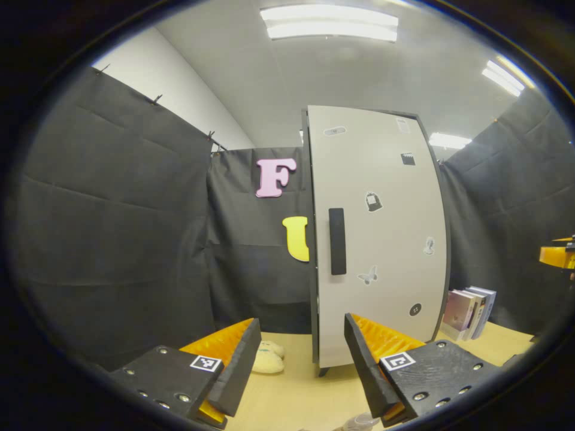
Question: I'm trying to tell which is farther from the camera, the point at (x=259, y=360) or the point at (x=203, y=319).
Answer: the point at (x=203, y=319)

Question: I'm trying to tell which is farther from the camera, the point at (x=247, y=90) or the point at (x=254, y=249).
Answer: the point at (x=247, y=90)

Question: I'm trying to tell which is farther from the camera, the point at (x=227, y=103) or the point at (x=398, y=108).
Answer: the point at (x=227, y=103)

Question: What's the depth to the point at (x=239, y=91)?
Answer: ~1.92 metres

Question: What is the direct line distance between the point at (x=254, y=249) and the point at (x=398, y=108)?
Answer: ~2.52 metres

